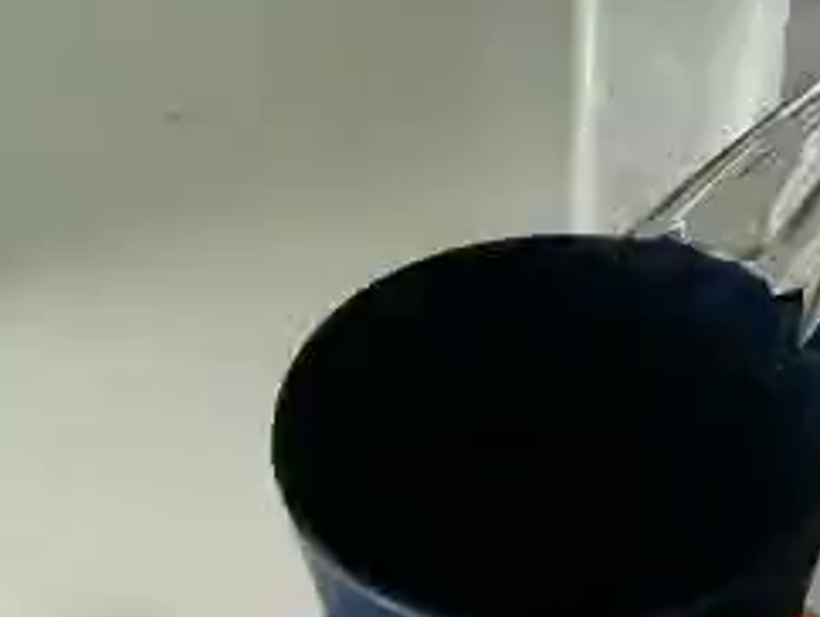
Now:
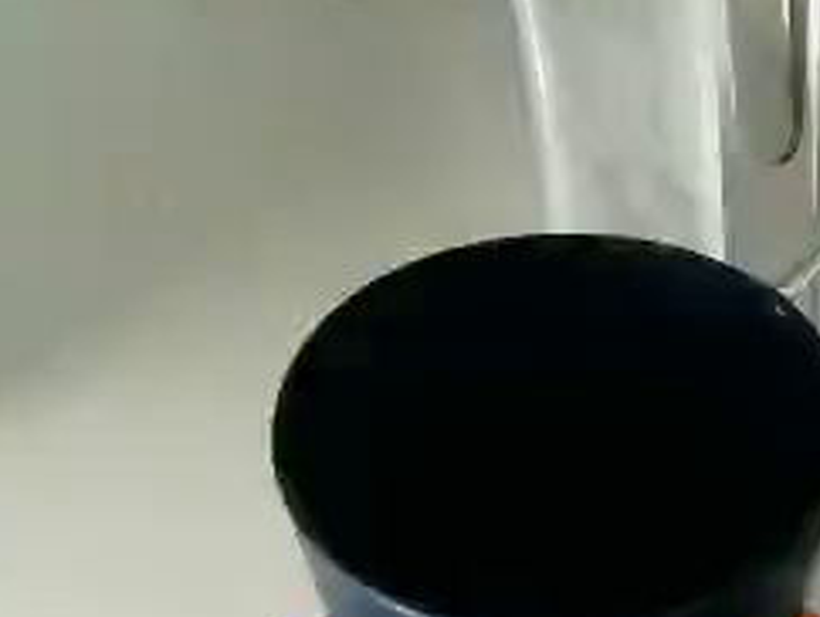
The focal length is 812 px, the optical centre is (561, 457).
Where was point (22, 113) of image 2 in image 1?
[54, 3]
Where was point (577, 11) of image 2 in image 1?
[634, 21]
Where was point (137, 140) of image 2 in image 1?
[169, 56]
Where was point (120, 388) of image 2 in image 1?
[100, 304]
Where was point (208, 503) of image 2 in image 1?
[168, 437]
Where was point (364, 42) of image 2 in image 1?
[419, 5]
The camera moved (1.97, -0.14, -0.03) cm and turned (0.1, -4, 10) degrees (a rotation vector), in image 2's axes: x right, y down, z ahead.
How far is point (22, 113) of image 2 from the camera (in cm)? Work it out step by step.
Same point in image 1: (54, 3)
Lens distortion: small
Corrected for the turn = (54, 3) rotated by (-0.1, 4, -10) degrees = (63, 110)
Parallax in x = 63 - 22 = 41 px
Pixels from centre = 63 - 561 = -498 px
Depth = (focal length × move right - pixels from centre × move ahead) / parallax = (812 × 1.97 - (-498) × (-0.03)) / 41 = (1599.64 - 14.94) / 41 = 1584.7 / 41 = 38.7 cm
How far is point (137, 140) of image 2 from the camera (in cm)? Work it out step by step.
Same point in image 1: (169, 56)
Lens distortion: small
Corrected for the turn = (169, 56) rotated by (-0.1, 4, -10) degrees = (176, 138)
Parallax in x = 176 - 137 = 39 px
Pixels from centre = 176 - 561 = -385 px
Depth = (focal length × move right - pixels from centre × move ahead) / parallax = (812 × 1.97 - (-385) × (-0.03)) / 39 = (1599.64 - 11.55) / 39 = 1588.09 / 39 = 40.7 cm
